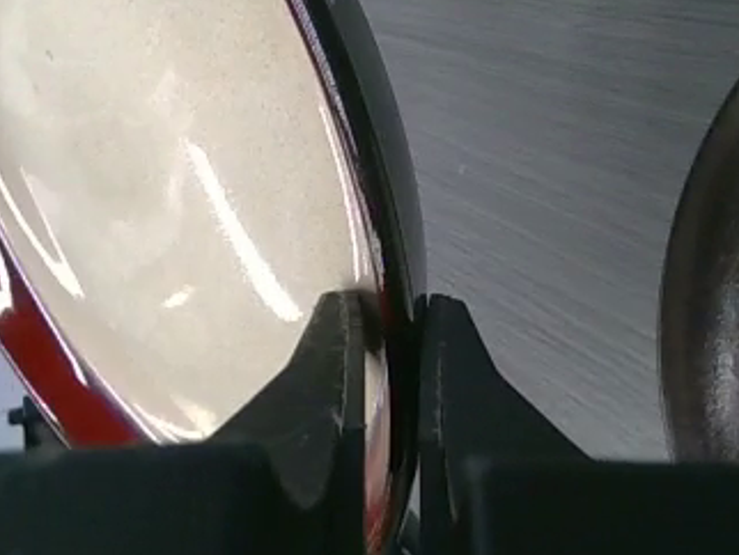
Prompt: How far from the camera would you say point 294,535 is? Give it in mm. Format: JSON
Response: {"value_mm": 46}

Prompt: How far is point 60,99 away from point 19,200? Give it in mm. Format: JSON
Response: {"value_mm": 50}

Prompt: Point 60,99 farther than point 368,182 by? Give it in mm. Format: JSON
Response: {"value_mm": 94}

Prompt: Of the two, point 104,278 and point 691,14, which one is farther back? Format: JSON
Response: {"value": "point 691,14"}

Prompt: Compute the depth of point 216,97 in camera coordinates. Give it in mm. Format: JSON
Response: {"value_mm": 168}

